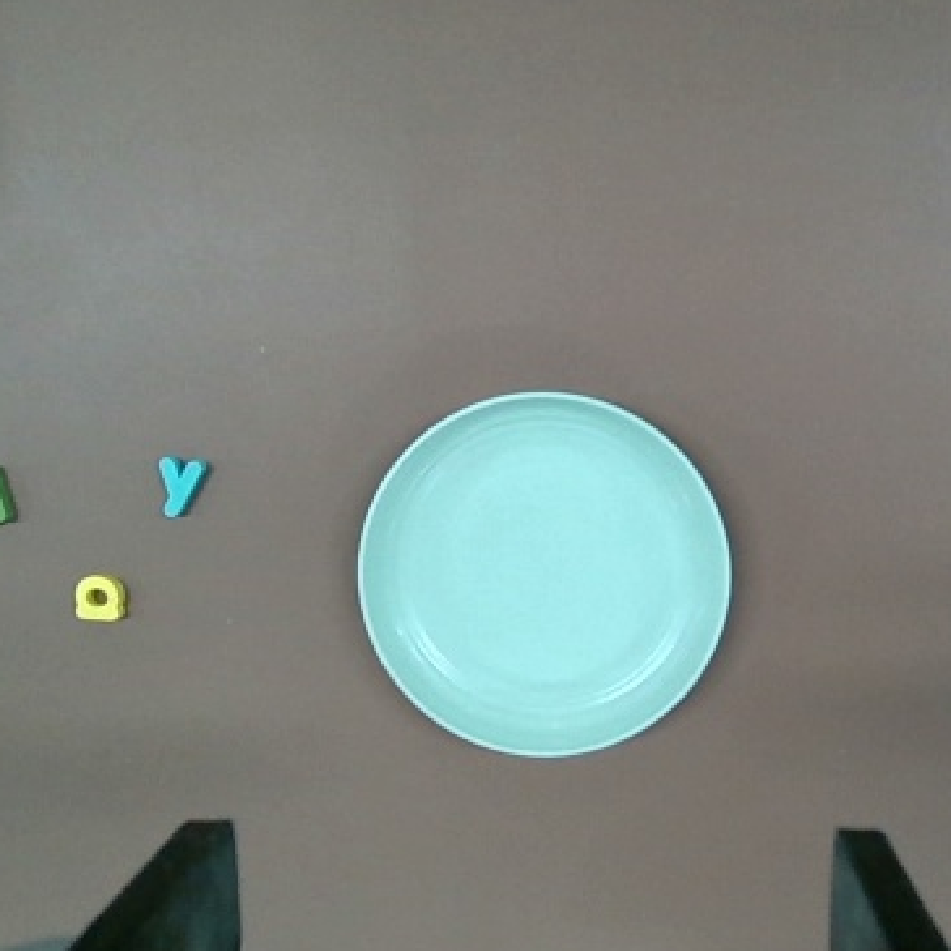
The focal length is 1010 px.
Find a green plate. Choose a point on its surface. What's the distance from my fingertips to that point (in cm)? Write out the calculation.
Where the fingertips would meet: pixel (543, 850), depth ≈ 16.4 cm
Green plate: pixel (544, 576), depth ≈ 55.9 cm
Forward = object depth − fingertip depth = 55.9 − 16.4 = 39.5 cm
Right of the fingertips ≈ -2.5 cm
Down from the fingertips ≈ -0.8 cm
Straight-line distance = √(forward² + right² + down²) = √(39.5² + (-2.5)² + (-0.8)²) = 39.6 cm
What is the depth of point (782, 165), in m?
0.536
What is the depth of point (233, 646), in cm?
57.0
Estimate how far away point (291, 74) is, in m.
0.531
